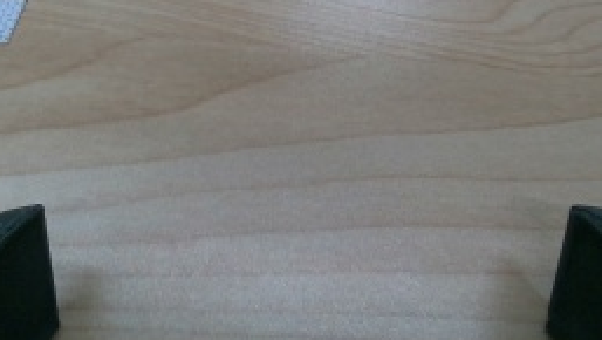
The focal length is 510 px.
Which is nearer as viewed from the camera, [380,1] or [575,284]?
[575,284]

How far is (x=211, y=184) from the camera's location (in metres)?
0.109

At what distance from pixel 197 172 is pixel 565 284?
0.235 ft

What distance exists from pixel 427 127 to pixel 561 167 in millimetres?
30

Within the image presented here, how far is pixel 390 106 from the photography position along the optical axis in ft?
0.399

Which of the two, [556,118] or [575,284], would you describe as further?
[556,118]

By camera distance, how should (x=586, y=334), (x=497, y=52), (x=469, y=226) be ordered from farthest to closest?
(x=497, y=52)
(x=469, y=226)
(x=586, y=334)

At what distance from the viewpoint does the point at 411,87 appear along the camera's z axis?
0.125 meters

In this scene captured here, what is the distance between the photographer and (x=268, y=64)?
4.94 inches

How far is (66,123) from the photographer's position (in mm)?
113

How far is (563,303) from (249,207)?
6.0 centimetres

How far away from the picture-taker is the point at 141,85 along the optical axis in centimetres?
12.0

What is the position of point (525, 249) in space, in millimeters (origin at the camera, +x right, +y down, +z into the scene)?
(45, 16, 107)

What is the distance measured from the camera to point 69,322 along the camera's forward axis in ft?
0.302

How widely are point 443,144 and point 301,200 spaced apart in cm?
3.5

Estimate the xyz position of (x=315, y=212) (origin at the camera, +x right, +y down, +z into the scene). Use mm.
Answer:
(3, 9, 107)

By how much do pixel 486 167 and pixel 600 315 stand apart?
1.75 inches

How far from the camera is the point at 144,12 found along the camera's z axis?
0.131 meters

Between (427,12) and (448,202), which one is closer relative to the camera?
(448,202)

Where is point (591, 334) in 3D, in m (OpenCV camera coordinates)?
(0.043, 0.025, 0.079)

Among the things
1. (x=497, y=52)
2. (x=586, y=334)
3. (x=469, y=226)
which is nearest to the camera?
(x=586, y=334)

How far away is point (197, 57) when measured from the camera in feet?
0.410

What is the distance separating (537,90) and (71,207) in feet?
0.362
